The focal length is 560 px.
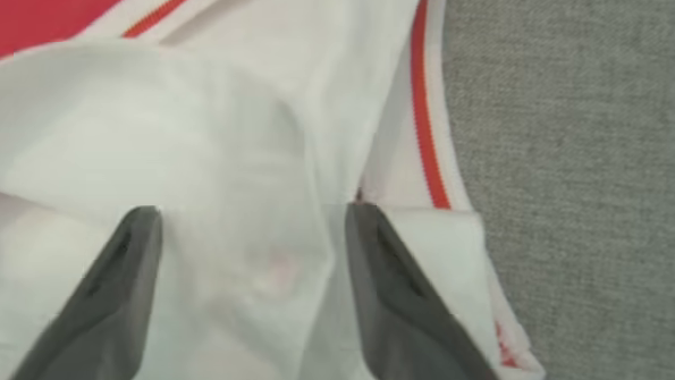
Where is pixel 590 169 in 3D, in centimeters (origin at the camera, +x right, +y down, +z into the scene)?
(5.7, -0.5, 14.1)

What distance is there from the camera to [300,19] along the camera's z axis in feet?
0.435

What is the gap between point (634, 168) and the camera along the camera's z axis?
14.0 cm

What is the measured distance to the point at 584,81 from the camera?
0.474ft

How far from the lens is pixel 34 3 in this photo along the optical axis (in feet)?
0.540

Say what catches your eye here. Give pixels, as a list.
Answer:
- rumpled white cloth (141, 145)

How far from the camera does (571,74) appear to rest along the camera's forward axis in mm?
145

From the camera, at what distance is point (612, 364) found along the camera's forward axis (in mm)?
133

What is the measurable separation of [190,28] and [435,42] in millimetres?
62

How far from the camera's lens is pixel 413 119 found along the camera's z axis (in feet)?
0.466

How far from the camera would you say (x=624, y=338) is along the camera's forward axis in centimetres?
13.4

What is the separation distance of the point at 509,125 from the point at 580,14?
0.033 m

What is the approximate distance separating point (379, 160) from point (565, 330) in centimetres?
5.5

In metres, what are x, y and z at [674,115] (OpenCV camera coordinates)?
(0.076, -0.017, 0.142)

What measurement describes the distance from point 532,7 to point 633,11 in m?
0.023
